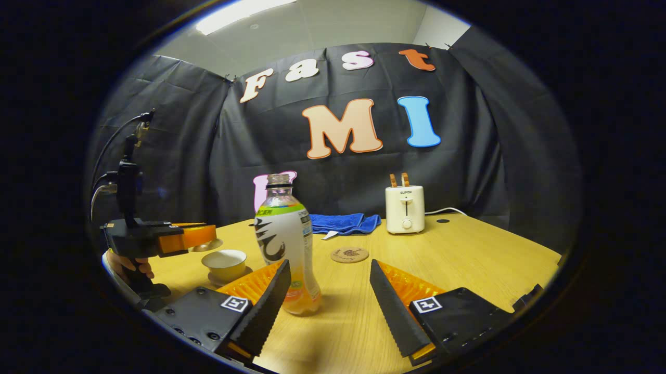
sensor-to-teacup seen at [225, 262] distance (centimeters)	22.3
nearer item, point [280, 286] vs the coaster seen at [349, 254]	point [280, 286]
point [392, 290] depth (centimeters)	8.7
